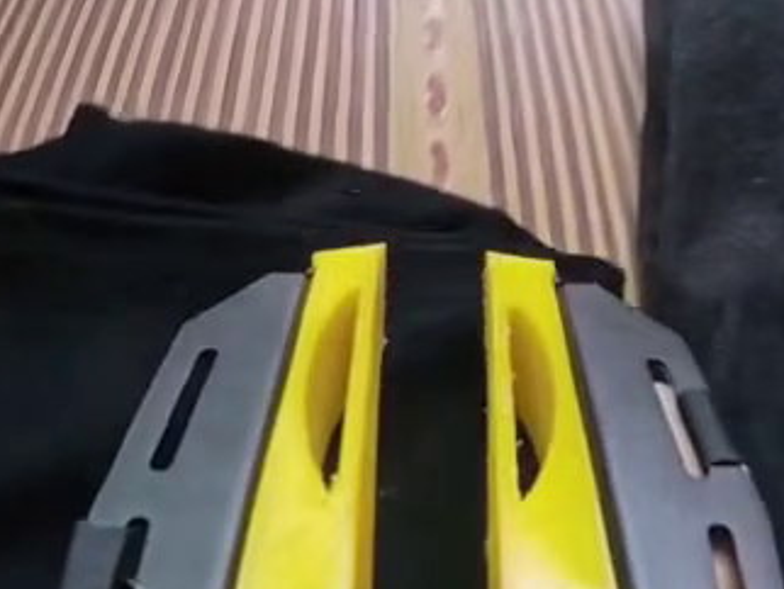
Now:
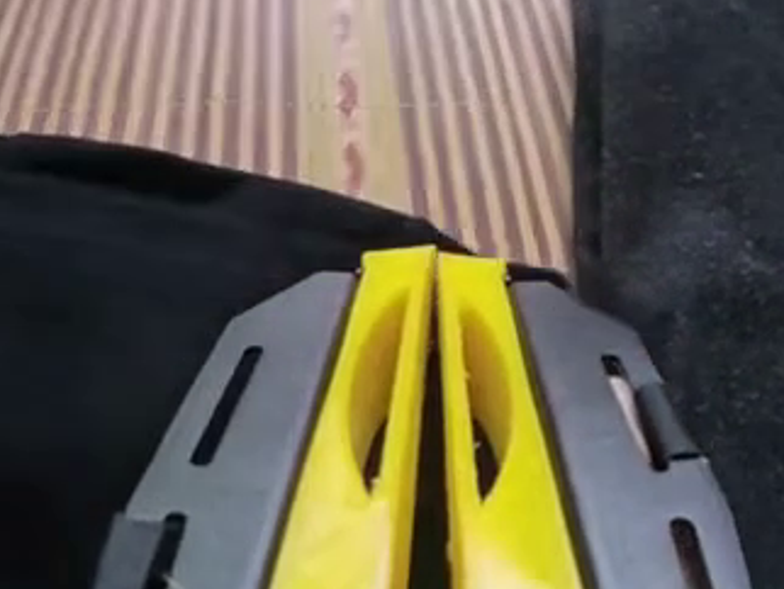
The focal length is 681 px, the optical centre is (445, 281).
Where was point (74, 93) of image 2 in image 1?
[185, 85]
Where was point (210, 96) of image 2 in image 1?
[309, 93]
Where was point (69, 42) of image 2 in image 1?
[180, 40]
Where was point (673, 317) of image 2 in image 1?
[724, 310]
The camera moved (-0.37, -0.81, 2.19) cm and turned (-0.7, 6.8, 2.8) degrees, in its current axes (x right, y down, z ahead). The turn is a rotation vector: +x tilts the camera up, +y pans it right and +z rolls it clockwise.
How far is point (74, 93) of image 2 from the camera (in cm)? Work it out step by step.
Same point in image 1: (185, 85)
Lens distortion: too large to triangulate
Estimated depth: about 25.3 cm
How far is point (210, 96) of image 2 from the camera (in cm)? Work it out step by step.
Same point in image 1: (309, 93)
Lens distortion: too large to triangulate
Estimated depth: about 26.5 cm
